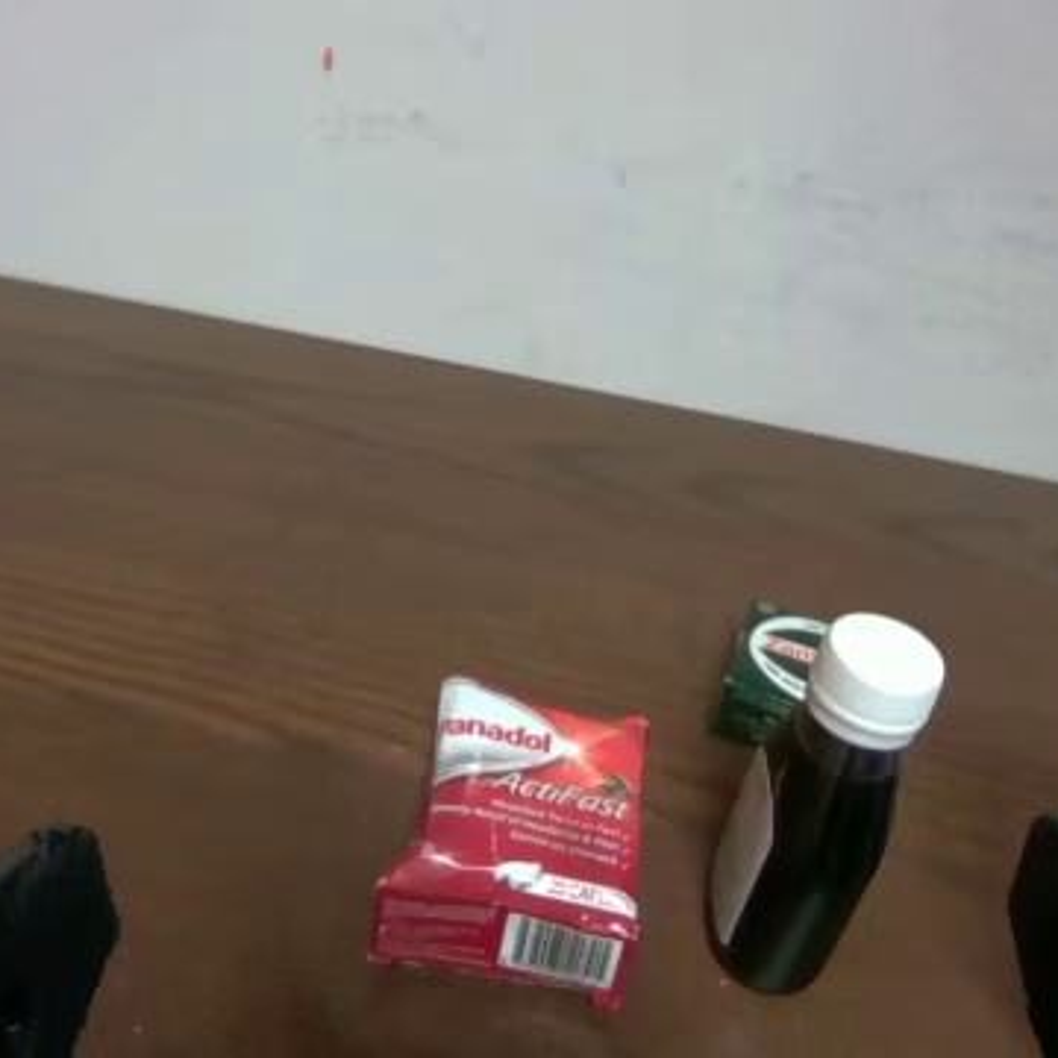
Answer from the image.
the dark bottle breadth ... 39 millimetres
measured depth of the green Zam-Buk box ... 373 millimetres
